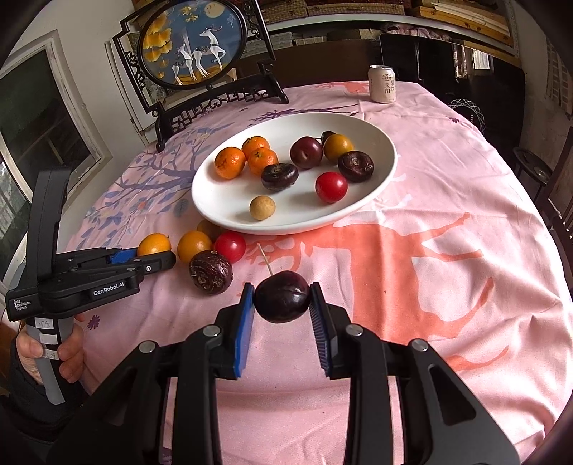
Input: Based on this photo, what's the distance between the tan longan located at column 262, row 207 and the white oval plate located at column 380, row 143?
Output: 16.7 centimetres
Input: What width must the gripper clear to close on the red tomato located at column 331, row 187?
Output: 3.2 centimetres
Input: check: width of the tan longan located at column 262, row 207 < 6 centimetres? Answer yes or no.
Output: Yes
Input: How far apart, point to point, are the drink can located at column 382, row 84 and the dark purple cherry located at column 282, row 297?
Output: 49.3 centimetres
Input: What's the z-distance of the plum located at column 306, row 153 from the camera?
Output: 24.4 centimetres
